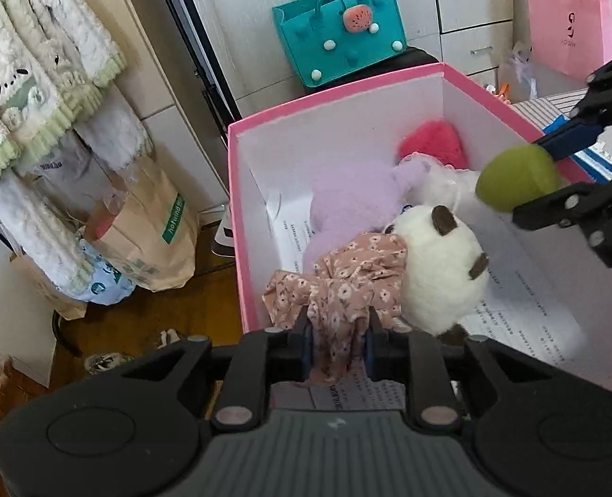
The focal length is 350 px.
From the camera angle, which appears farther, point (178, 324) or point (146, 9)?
point (178, 324)

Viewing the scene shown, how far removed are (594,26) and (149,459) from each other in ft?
3.529

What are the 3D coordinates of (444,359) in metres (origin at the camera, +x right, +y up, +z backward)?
(0.040, -0.033, -0.093)

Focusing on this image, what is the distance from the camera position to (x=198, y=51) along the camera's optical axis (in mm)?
965

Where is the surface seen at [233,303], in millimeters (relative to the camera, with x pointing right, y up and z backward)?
(-239, -180, -1122)

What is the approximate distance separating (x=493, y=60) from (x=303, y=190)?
3.779ft

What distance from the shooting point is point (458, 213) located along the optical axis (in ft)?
0.810

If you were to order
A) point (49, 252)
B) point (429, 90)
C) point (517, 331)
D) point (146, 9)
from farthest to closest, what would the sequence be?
point (146, 9) → point (49, 252) → point (429, 90) → point (517, 331)

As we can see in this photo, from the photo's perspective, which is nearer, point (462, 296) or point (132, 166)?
point (462, 296)

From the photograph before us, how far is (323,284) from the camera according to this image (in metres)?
0.157

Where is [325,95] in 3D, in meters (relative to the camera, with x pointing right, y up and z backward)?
(0.015, 0.129, -0.276)

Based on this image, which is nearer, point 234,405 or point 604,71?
point 234,405

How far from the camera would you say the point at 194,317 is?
1.134 metres

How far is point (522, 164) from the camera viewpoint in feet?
0.509

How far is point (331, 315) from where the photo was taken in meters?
0.143

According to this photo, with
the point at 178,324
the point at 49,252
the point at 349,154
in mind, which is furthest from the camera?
the point at 178,324

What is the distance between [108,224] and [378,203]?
0.889 m

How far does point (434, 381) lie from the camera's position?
0.073 meters

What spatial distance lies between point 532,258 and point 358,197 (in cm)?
15.1

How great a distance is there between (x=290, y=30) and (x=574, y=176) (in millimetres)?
696

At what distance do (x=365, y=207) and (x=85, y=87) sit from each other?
0.823 m

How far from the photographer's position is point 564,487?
32 millimetres

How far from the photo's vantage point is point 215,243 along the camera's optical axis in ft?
1.594
